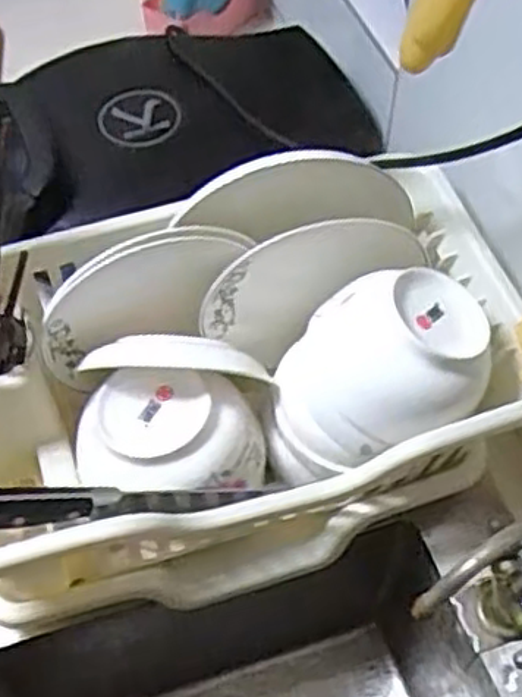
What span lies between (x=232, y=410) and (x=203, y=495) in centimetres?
6.8

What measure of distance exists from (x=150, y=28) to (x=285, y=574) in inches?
25.88

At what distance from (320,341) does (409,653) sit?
1.123 feet

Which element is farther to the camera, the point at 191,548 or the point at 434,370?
the point at 191,548

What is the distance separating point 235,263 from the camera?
0.625 metres

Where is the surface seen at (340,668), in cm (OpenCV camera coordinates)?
(7.4, 29.7, 81.4)

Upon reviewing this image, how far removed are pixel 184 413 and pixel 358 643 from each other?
0.335 m

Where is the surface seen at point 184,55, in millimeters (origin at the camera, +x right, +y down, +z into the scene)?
(-76, -288, 879)

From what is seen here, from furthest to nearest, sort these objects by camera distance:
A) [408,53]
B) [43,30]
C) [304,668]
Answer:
[43,30]
[304,668]
[408,53]

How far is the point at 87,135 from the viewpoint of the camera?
86.1 cm

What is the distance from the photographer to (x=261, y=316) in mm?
708

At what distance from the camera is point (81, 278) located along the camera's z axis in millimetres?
592

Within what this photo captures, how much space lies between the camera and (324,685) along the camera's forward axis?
0.808 meters

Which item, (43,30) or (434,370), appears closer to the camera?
(434,370)

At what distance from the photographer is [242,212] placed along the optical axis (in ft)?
2.128

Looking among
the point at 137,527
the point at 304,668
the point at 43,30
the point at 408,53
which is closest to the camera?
the point at 408,53

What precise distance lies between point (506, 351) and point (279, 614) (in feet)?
1.149

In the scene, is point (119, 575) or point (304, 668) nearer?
point (119, 575)

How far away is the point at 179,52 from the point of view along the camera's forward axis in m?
0.882

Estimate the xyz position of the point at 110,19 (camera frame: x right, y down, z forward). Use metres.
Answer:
(-0.201, -0.436, 1.185)

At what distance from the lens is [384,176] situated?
635mm

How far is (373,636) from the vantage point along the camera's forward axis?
81.9cm

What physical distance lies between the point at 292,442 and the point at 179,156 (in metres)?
0.359
